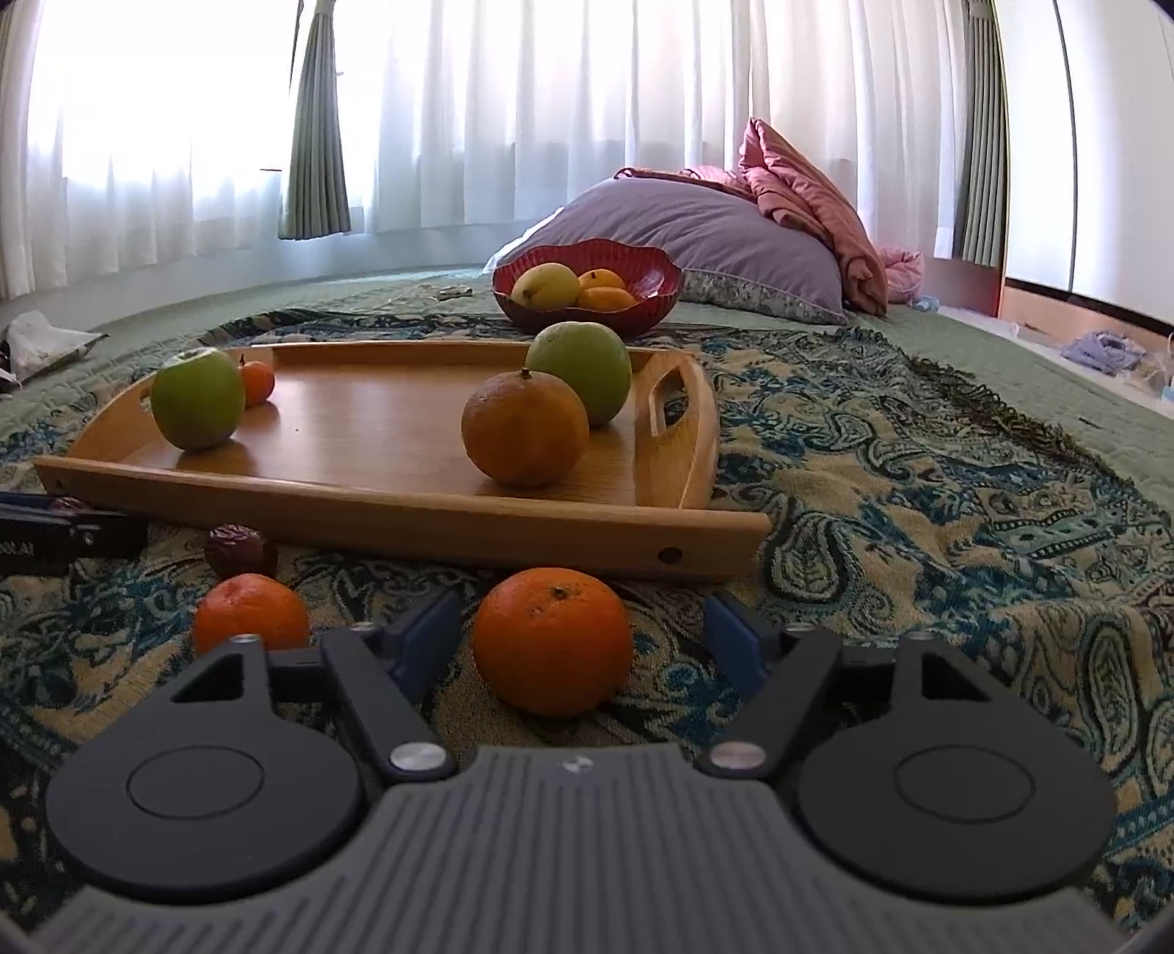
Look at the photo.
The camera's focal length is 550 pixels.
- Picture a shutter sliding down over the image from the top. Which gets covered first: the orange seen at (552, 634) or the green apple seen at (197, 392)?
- the green apple
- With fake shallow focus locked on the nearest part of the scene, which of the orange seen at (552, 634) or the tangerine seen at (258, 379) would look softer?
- the tangerine
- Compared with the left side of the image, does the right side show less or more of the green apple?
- less
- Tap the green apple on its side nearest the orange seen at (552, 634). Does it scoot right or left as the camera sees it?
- left
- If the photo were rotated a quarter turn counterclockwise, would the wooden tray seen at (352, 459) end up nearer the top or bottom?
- bottom
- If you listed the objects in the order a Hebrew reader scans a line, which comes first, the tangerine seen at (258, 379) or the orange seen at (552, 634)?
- the orange
